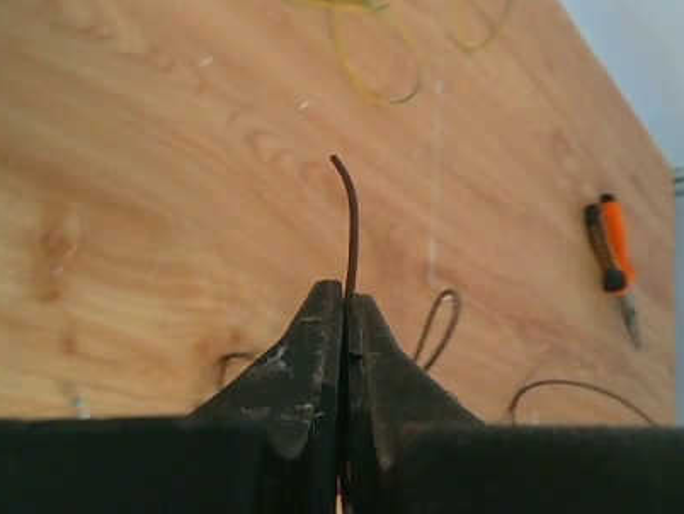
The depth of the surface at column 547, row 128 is 592 mm.
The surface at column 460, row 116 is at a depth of 476 mm.
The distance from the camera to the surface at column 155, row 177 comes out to 278 mm.
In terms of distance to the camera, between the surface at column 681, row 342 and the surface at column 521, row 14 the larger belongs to the surface at column 681, row 342.
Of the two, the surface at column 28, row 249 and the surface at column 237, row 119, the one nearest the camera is the surface at column 28, row 249.
